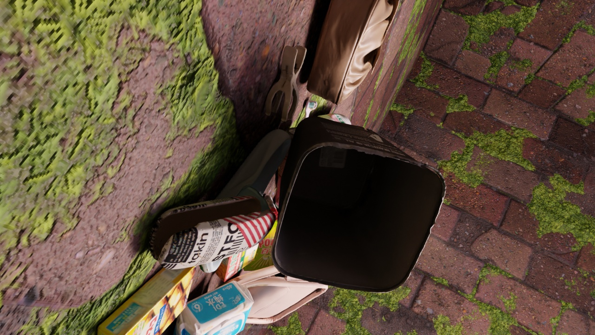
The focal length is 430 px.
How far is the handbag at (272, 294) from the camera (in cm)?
85.4
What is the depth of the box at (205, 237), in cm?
50.6
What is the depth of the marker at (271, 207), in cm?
77.1
